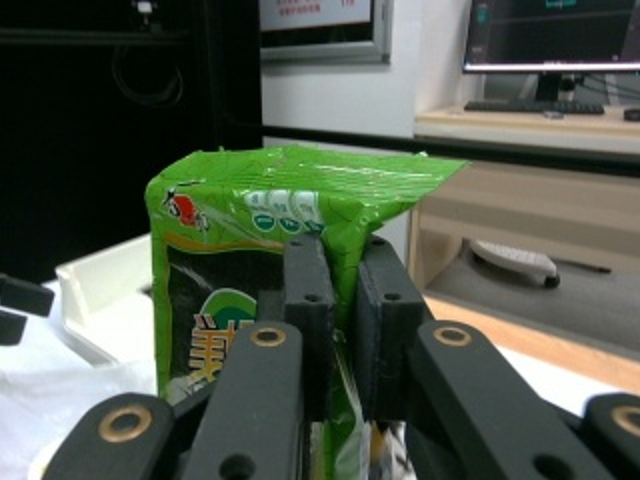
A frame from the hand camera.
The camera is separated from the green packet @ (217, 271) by 0.14 m.
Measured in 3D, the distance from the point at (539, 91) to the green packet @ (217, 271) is 1.94 m.
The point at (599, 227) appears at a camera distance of 1.34 m.
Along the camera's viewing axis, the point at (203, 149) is 1.70 m out.
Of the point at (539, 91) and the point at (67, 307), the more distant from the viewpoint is the point at (539, 91).
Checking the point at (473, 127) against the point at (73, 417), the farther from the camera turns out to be the point at (473, 127).
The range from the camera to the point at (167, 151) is 1.66 m.
